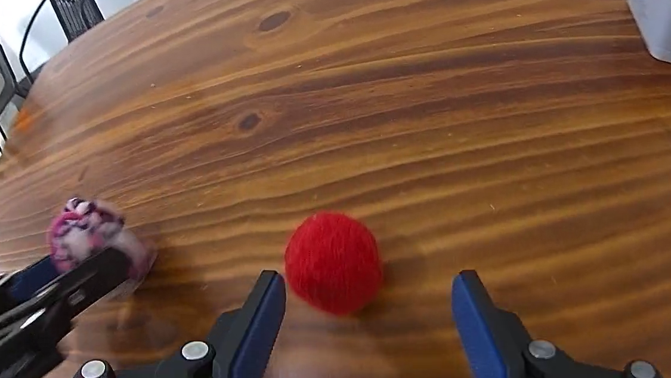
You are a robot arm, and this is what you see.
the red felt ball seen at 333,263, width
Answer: 4.0 cm
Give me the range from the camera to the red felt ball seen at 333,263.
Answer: 13.2 cm
